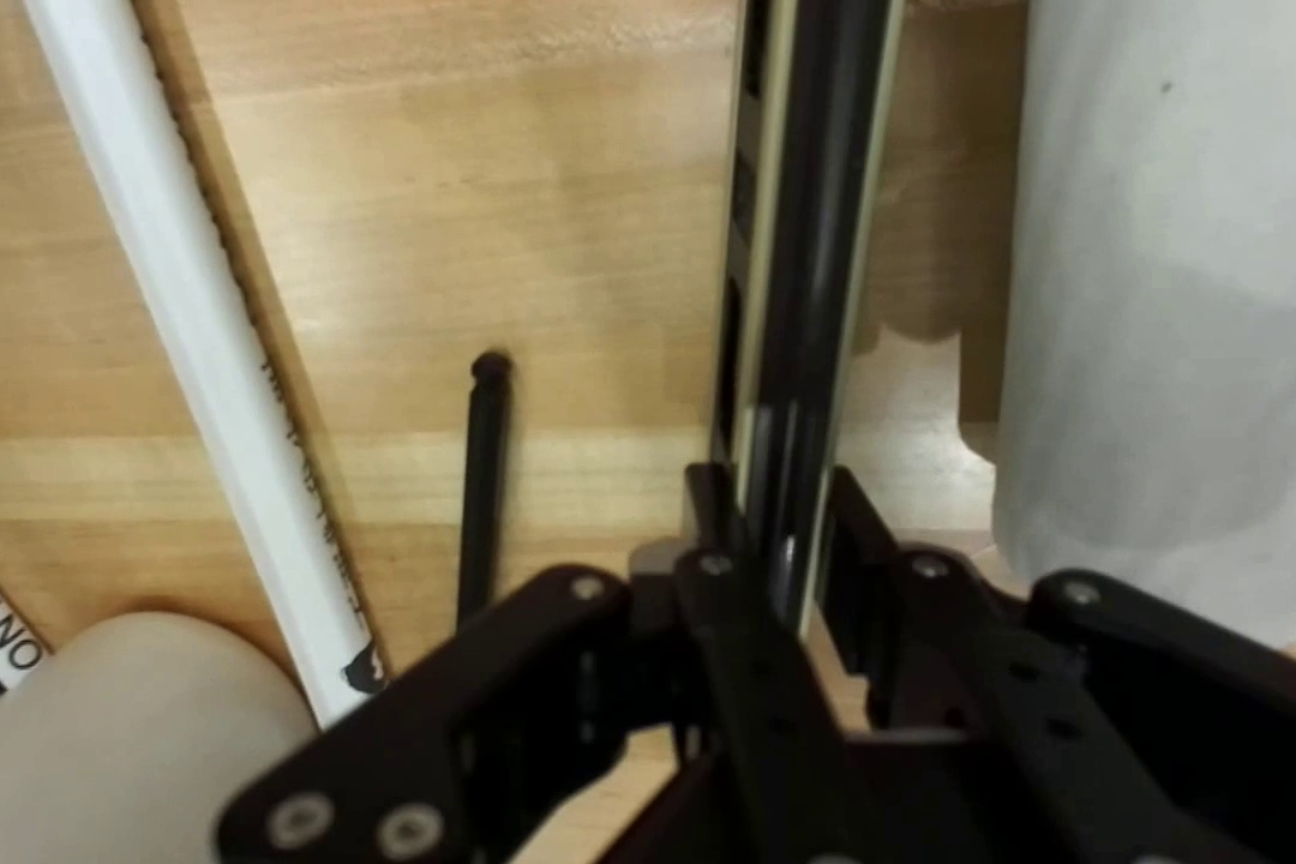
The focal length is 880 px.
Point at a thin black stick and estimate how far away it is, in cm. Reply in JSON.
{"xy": [485, 479], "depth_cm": 21.1}
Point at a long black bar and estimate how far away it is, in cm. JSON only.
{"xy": [807, 277], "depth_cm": 12.6}
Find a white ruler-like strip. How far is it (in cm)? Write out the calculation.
Position in the image: (207, 347)
Opposite edges: (170, 365), (255, 331)
Span in the image = sqrt((255 - 170)^2 + (365 - 331)^2) = 92 px
Actual span: about 2.1 cm
Distance from the camera = focal length * actual span / span in the image = 880 * 2.1 / 92 = 20.1 cm
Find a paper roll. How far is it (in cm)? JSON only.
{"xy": [1203, 323], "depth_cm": 11.5}
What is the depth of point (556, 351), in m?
0.200
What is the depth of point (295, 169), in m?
0.192
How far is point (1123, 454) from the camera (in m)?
0.128
